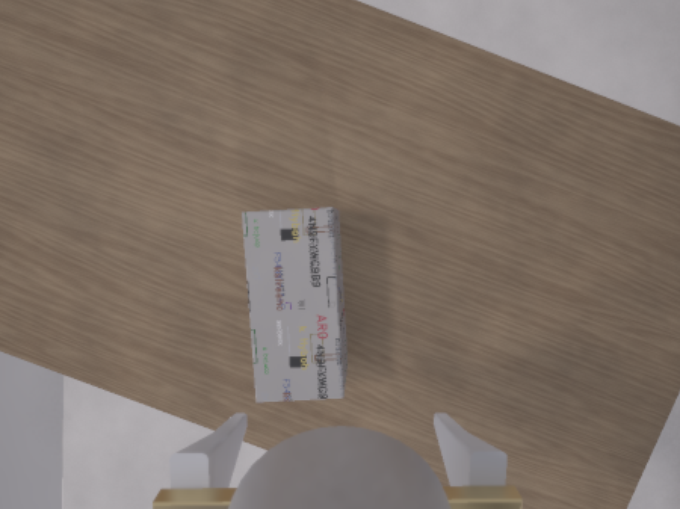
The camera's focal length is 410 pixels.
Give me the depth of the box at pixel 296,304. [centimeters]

23.2cm

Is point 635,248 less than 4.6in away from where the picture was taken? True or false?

false

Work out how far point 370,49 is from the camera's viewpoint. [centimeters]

27.6cm

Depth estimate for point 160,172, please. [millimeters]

292mm

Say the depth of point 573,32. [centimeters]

26.8cm

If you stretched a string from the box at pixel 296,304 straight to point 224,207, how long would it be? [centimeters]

10.3cm

